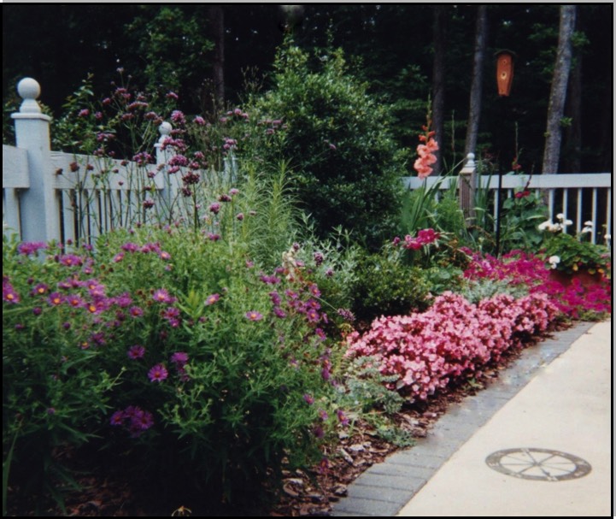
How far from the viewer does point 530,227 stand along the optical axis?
8141 mm

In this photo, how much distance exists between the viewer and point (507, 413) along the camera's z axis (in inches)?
133

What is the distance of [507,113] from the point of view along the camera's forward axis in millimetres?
18625

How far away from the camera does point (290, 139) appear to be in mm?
6188

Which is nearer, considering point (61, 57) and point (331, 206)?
point (331, 206)

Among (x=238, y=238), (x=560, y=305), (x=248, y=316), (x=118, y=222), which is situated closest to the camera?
(x=248, y=316)

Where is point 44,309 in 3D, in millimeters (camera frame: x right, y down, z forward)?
(-791, 148, 1948)

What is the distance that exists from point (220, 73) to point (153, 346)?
43.1ft

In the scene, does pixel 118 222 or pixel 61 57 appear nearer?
pixel 118 222

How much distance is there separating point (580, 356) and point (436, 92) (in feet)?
41.2

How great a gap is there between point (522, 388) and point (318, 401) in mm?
1840

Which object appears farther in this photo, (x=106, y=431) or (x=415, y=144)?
(x=415, y=144)

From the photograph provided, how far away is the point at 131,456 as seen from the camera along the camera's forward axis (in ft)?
7.75

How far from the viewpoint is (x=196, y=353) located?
2.12m

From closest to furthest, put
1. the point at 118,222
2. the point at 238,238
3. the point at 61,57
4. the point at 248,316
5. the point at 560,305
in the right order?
the point at 248,316 < the point at 238,238 < the point at 118,222 < the point at 560,305 < the point at 61,57

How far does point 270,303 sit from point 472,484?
1.08m

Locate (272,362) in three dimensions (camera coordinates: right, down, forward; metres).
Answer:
(-0.12, 0.35, 2.18)

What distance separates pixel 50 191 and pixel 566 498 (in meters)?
3.08

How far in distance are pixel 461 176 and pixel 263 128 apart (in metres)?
3.00

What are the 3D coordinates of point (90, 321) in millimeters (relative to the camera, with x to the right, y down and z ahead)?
(-697, 197, 2080)

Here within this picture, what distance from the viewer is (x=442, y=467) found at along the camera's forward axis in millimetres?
2707

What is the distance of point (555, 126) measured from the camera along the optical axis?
12.7 meters

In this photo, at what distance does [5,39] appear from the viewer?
16.0 metres
